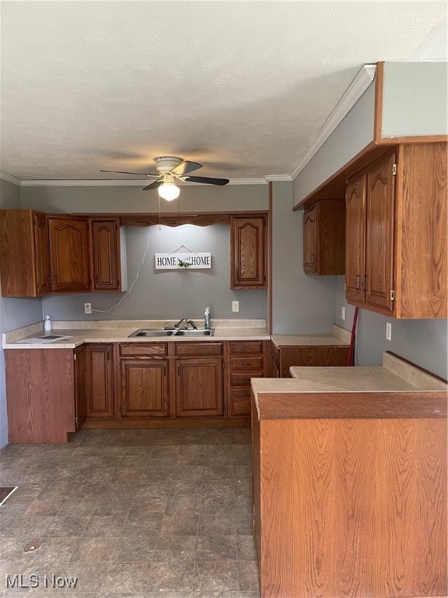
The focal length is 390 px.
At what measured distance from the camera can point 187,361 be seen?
3.99 metres

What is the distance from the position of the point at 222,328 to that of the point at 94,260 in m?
1.60

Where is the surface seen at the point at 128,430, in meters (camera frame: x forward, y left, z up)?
(4.00, 0.97, -1.34)

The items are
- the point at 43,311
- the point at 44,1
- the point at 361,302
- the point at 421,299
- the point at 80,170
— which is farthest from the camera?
the point at 43,311

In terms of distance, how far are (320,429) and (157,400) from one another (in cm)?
248

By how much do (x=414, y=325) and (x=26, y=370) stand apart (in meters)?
3.34

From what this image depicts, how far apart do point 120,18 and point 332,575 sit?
2.51 meters

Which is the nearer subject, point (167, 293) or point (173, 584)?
point (173, 584)

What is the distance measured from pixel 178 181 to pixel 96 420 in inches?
102

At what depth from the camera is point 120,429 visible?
13.2ft

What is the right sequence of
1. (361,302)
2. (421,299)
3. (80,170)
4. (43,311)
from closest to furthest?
(421,299)
(361,302)
(80,170)
(43,311)

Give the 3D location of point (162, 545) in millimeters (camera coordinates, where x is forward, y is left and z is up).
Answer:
(2332, 367, -1461)

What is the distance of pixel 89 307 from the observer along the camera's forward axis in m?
4.52

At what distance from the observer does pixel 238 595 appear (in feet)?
6.47

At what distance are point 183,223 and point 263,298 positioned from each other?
124cm

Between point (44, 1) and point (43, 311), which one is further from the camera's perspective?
point (43, 311)

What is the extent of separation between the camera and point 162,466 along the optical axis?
3.26m

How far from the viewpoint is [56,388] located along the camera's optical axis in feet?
12.2

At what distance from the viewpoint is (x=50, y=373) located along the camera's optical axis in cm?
370

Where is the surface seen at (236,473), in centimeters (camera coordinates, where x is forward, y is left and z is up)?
(312, -10, -139)

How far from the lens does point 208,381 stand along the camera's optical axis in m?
4.02

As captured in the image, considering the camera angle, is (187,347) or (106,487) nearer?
(106,487)

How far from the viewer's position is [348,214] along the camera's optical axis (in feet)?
8.12
